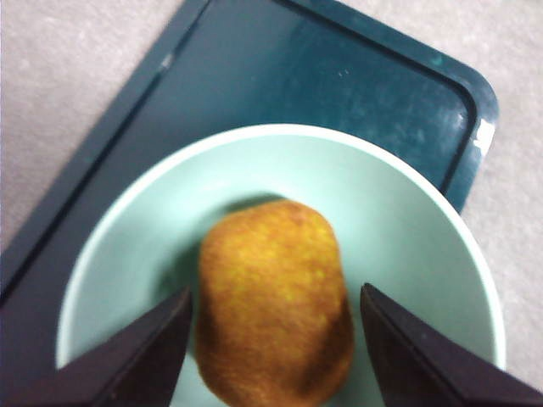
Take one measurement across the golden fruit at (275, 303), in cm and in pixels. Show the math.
True size ≈ 5.0 cm
Edges: (197, 303), (349, 303)
Apparent size = 349 − 197 = 152 px
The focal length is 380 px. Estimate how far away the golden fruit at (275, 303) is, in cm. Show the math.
Distance from the camera = focal length × true size ÷ apparent size = 380 × 5.0 ÷ 152 = 12.5 cm
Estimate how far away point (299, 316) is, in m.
0.12
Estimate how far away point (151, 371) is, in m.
0.09
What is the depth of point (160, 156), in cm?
17.5
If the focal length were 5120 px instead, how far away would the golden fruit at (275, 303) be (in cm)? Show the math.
Distance from the camera = focal length × true size ÷ apparent size = 5120 × 5.0 ÷ 152 = 168.4 cm
